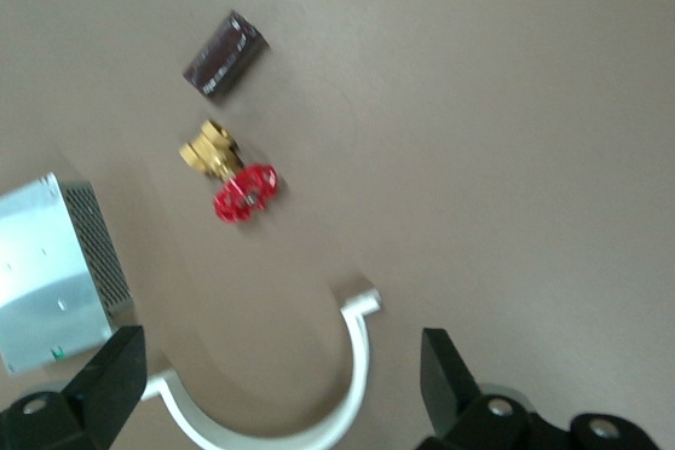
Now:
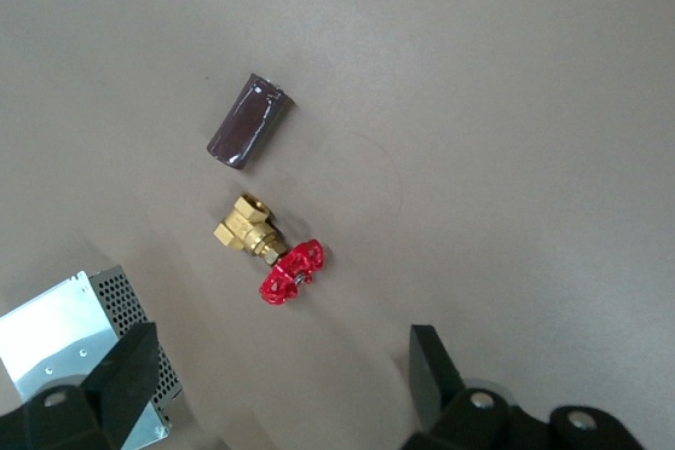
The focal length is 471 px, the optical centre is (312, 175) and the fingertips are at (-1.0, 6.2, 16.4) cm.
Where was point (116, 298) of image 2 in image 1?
[82, 208]
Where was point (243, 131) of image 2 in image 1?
[217, 60]
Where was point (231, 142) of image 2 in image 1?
[205, 69]
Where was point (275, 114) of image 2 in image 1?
[248, 50]
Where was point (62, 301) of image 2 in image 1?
[29, 203]
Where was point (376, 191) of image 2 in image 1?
[333, 131]
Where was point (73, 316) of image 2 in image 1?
[39, 219]
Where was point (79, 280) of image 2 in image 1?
[48, 182]
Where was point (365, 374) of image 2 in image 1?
[304, 299]
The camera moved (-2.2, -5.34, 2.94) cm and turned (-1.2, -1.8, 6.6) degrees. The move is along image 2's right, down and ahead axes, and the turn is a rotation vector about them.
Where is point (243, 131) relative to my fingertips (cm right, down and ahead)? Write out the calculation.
In image 1: (217, 60)
Lens distortion: small
Corrected for the turn = (217, 60) rotated by (1.2, 1.8, -6.6) degrees = (219, 61)
Parallax in y = 61 - 131 = -70 px
Pixels from centre = 61 - 175 = -114 px
Depth = (focal length * move down - pixels from centre * move ahead) / parallax = (471 * (-5.34) - (-114) * 2.94) / (-70) = (-2515.14 - (-335.16)) / (-70) = -2179.98 / (-70) = 31.1 cm
Right of the camera = (x - centre x) * depth / focal length = (243 - 312) * 31.1 / 471 = -4.6 cm
Down from the camera = (y - centre y) * depth / focal length = (131 - 175) * 31.1 / 471 = -2.9 cm
From the fingertips = (right, down, depth) - fingertips = (-4.6, -2.9, 31.1) - (-1.0, 6.2, 16.4) = (-3.6, -9.1, 14.7) cm
Between the fingers? no
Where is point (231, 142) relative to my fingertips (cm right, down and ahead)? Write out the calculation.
In image 1: (205, 69)
Lens distortion: small
Corrected for the turn = (205, 69) rotated by (1.2, 1.8, -6.6) degrees = (208, 72)
Parallax in y = 72 - 142 = -70 px
Pixels from centre = 72 - 175 = -103 px
Depth = (focal length * move down - pixels from centre * move ahead) / parallax = (471 * (-5.34) - (-103) * 2.94) / (-70) = (-2515.14 - (-302.82)) / (-70) = -2212.32 / (-70) = 31.6 cm
Right of the camera = (x - centre x) * depth / focal length = (231 - 312) * 31.6 / 471 = -5.4 cm
Down from the camera = (y - centre y) * depth / focal length = (142 - 175) * 31.6 / 471 = -2.2 cm
From the fingertips = (right, down, depth) - fingertips = (-5.4, -2.2, 31.6) - (-1.0, 6.2, 16.4) = (-4.4, -8.4, 15.2) cm
Between the fingers? no
